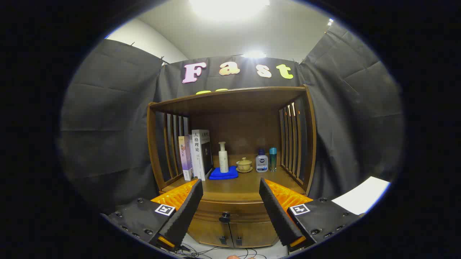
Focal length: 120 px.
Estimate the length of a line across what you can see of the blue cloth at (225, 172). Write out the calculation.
Physical span: about 12.8 cm
Edges: (210, 174), (237, 171)
Span in the image = sqrt((237 - 210)^2 + (174 - 171)^2) = 27 px
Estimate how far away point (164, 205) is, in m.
0.07
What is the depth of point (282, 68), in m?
1.25
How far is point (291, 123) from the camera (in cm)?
44.6
